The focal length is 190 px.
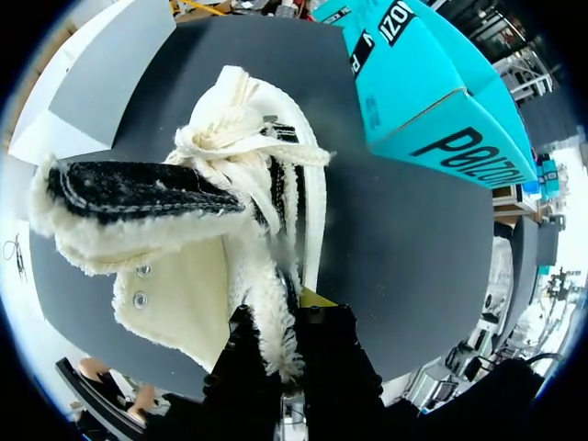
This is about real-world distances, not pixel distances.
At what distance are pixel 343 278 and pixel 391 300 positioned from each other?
0.291ft

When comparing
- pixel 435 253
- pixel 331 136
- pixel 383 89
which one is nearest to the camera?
pixel 383 89

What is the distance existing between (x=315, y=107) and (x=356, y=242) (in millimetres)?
176

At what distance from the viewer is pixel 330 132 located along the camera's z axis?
22.0 cm

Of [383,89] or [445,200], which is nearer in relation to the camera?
[383,89]

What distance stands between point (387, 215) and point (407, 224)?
39mm

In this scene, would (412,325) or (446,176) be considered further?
(446,176)

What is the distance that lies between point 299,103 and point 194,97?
0.458 feet

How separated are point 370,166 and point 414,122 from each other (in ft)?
0.306

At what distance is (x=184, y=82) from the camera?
0.625 ft

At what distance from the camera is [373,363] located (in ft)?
0.713

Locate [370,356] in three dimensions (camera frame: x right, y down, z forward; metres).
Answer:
(0.114, 0.207, 0.217)

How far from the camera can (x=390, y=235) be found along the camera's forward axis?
0.745ft

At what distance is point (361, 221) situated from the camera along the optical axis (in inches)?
8.69

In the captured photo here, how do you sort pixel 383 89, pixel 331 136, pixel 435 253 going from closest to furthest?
pixel 383 89 → pixel 331 136 → pixel 435 253

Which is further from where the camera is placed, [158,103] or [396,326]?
[396,326]

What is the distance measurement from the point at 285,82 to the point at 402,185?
0.698ft

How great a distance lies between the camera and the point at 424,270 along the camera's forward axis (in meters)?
0.236

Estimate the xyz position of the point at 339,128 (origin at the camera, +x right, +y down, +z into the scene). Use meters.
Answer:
(0.058, -0.113, 0.223)

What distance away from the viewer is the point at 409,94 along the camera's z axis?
130 millimetres

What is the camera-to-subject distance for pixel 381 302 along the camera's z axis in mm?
222

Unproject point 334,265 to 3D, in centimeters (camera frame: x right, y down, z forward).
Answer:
(4.7, 5.5, 21.3)

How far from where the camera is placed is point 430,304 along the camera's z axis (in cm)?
23.8
